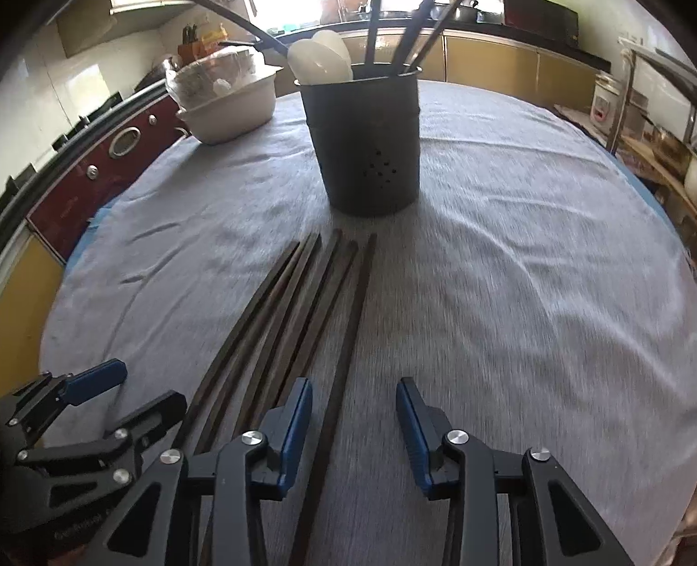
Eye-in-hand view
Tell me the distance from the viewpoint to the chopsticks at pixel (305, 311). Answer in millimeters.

159 millimeters, roughly.

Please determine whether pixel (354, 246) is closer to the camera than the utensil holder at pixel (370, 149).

no

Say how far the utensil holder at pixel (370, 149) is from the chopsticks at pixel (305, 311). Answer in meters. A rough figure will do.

I get 0.11 meters.

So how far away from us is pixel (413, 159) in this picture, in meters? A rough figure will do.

0.18 meters.

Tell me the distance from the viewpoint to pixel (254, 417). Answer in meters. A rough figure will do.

0.12 meters or so.

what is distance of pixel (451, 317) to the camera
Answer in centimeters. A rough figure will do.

It's 14 centimeters away.

